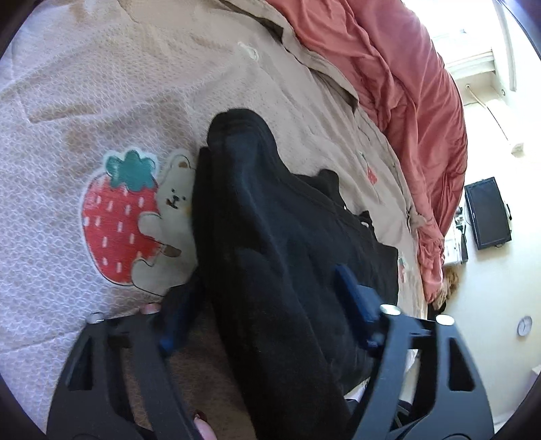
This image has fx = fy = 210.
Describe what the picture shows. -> A crumpled black piece of cloth lies on a pale bedspread printed with a strawberry and a small animal, with dark gripper fingers at the bottom and pink fabric and a white wall beyond.
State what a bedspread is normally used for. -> A bedspread is normally used to cover a bed.
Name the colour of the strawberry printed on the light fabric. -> The printed strawberry is red with a green top.
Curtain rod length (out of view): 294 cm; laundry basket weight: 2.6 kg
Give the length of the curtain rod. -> The curtain rod is 294 cm long.
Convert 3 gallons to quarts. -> 3 gallons is 12 quarts.
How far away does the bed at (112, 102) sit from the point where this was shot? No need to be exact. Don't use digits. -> Eight centimetres
